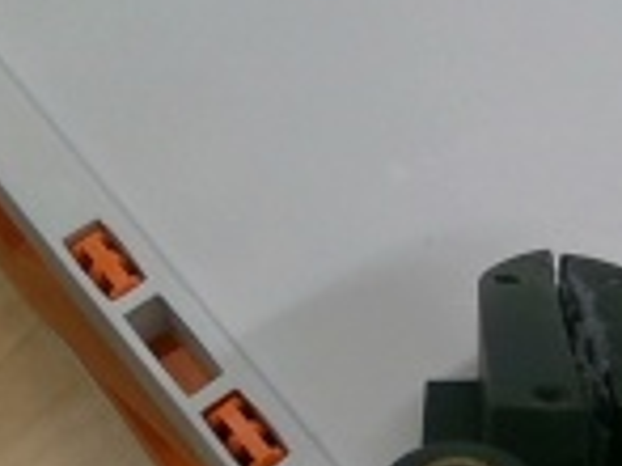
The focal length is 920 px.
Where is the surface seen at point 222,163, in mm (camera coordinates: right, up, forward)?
(-10, 8, 118)

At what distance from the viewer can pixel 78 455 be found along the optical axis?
27.3 cm

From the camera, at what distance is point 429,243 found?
10.7 centimetres

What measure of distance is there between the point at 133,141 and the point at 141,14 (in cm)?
1.9

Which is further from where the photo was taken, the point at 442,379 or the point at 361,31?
the point at 361,31

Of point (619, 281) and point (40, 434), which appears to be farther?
point (40, 434)

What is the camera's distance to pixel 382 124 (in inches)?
4.76

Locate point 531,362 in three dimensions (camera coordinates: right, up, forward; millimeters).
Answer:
(20, -11, 79)

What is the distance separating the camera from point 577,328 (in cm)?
8.8

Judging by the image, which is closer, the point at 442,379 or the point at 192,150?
the point at 442,379

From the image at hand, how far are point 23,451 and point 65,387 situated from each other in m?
0.021

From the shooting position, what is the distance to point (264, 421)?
103mm

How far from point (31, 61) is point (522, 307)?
71 mm

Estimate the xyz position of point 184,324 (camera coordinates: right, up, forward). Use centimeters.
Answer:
(-1.4, -1.1, 10.8)

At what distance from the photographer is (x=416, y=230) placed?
0.361 ft

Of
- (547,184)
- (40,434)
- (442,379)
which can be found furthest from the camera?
(40,434)

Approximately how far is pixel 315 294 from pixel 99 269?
25mm

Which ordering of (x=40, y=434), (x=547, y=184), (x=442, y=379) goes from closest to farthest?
(x=442, y=379) < (x=547, y=184) < (x=40, y=434)

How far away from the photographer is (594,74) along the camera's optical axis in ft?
0.410

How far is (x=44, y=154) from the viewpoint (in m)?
0.117

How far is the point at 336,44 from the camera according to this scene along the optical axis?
0.413 ft
